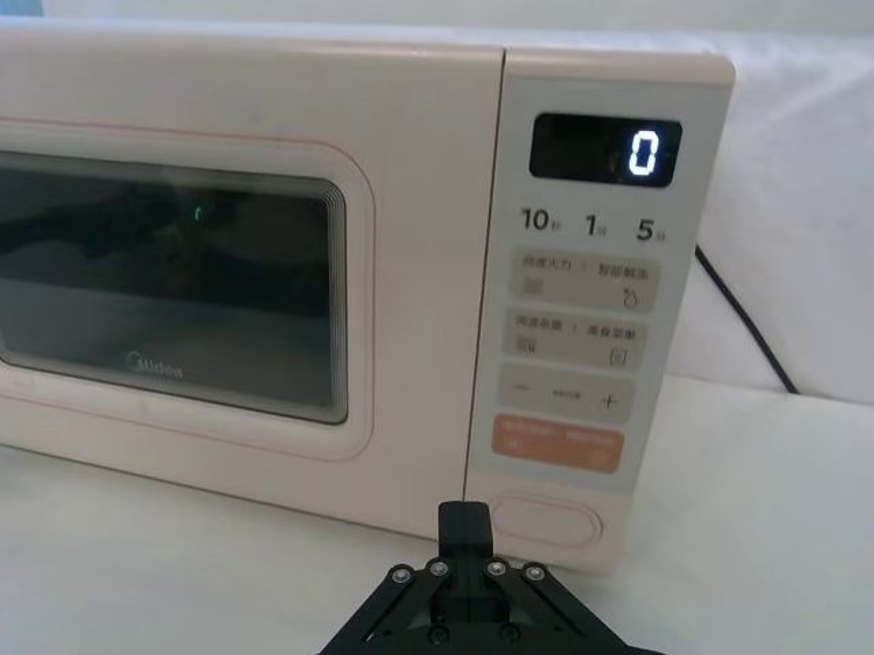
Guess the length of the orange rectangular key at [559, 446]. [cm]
~5.9 cm.
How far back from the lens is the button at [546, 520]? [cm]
~26.9 cm.
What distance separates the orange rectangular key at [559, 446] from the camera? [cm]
~25.1 cm.
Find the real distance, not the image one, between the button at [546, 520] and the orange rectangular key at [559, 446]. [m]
~0.044 m.
